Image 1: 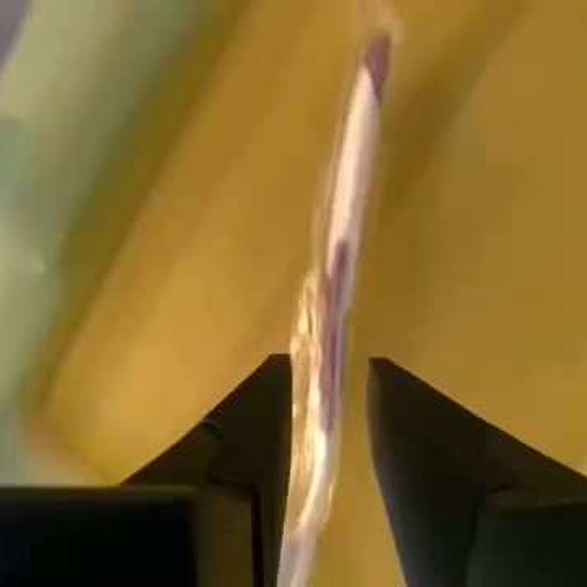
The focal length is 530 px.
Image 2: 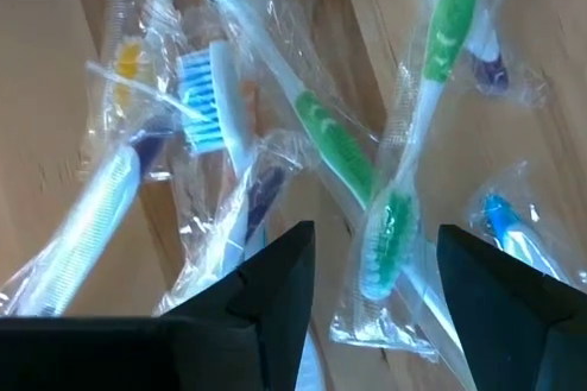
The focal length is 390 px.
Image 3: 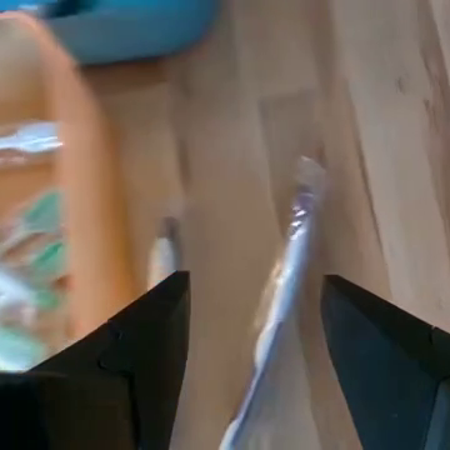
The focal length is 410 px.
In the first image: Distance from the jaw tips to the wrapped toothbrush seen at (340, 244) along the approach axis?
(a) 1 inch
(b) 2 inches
b
